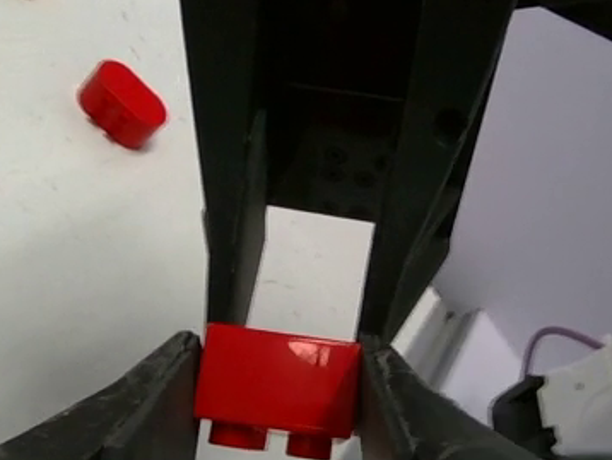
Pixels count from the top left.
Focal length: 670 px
measured depth of pixel (x=353, y=306) ... 63.1 cm
pixel (x=388, y=318)/pixel (x=235, y=329) closer to camera ... pixel (x=235, y=329)
depth at pixel (x=7, y=402) ... 35.2 cm
pixel (x=423, y=394) distance to camera ... 10.3 cm
camera-to-pixel (x=65, y=31) distance ... 54.1 cm
pixel (x=243, y=231) range from camera ... 17.5 cm
